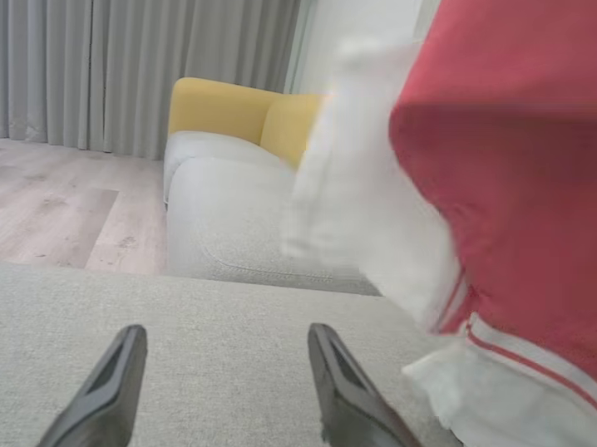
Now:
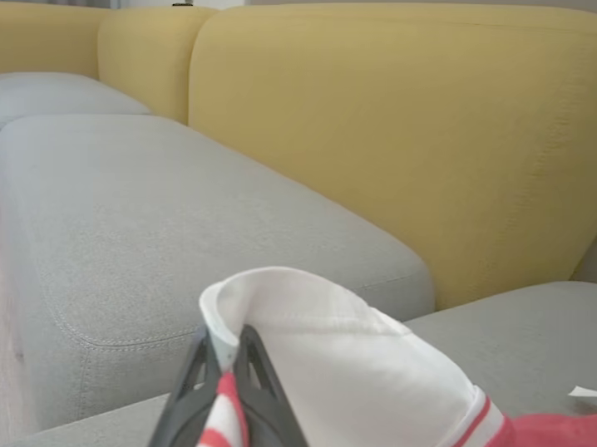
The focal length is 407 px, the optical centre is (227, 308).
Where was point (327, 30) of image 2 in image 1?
hidden
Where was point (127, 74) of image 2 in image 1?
[283, 142]
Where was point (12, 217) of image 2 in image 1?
[183, 206]
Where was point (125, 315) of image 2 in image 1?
[247, 254]
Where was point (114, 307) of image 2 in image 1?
[241, 249]
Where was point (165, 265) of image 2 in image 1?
[279, 237]
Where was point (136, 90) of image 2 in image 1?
[287, 154]
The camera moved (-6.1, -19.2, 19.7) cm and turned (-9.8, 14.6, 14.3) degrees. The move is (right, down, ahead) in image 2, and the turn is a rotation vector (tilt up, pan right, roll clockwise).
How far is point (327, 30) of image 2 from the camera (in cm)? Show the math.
In image 1: hidden, so can't triangulate
Estimated depth ≈ 80.5 cm
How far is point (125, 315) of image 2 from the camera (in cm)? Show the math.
In image 1: (247, 254)
Lens distortion: small
Corrected for the turn = (247, 254) rotated by (9.8, -14.6, -14.3) degrees = (117, 189)
Parallax in y = 189 - 315 = -126 px
Pixels from centre = 189 - 308 = -119 px
Depth = (focal length · move down - pixels from centre · move ahead) / parallax = (407 · (-19.2) - (-119) · 19.7) / (-126) = (-7814.4 - (-2344.3)) / (-126) = -5470.1 / (-126) = 43.4 cm
